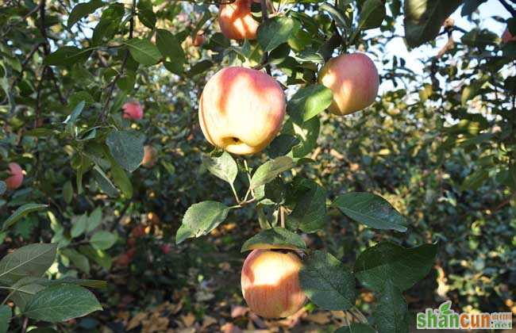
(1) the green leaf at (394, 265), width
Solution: 4cm
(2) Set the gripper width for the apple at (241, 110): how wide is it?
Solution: 9cm
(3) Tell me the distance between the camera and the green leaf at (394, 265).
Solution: 59cm
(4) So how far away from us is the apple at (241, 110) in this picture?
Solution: 67cm
